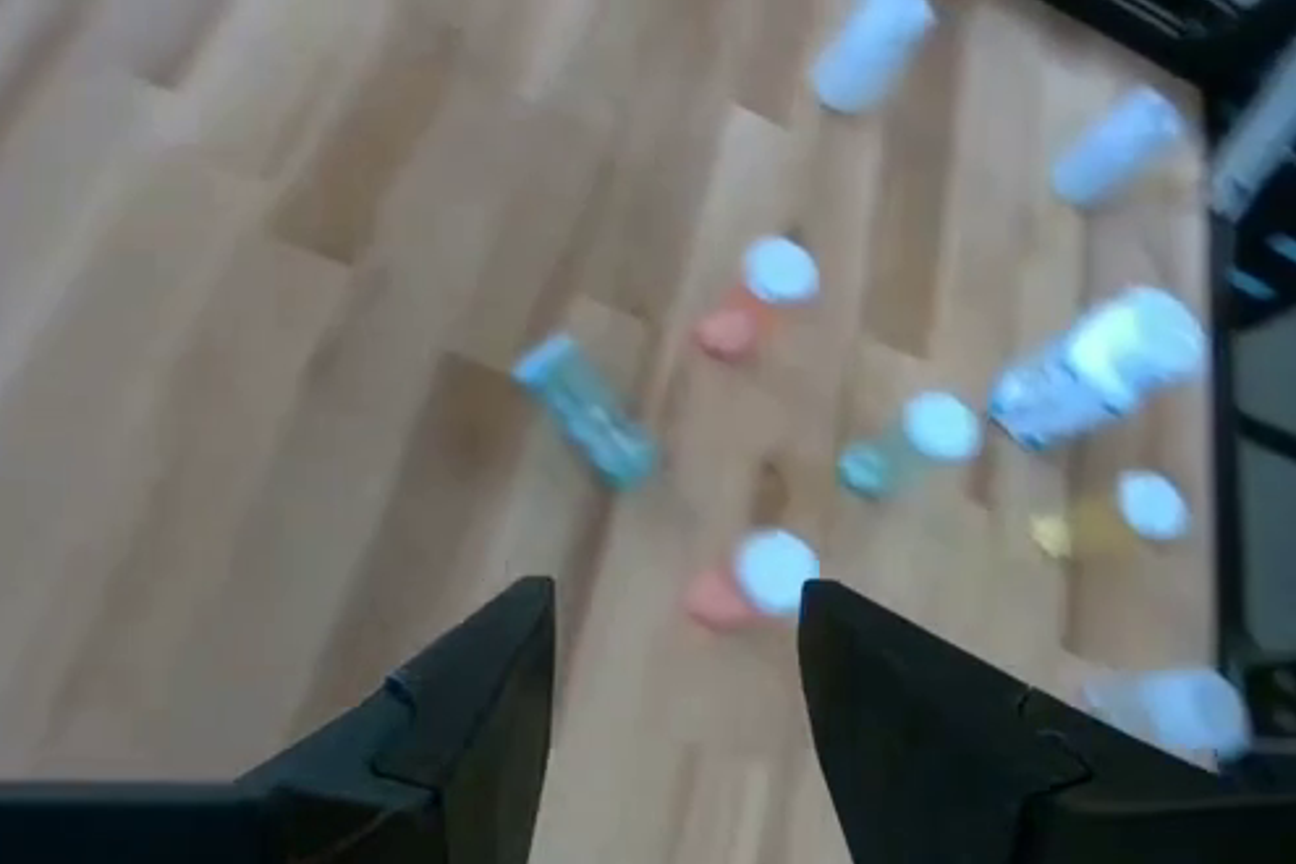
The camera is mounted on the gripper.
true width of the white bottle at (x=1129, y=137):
3.6 cm
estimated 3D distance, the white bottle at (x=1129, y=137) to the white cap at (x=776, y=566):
35.1 cm
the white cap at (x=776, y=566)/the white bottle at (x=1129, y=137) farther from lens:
the white bottle
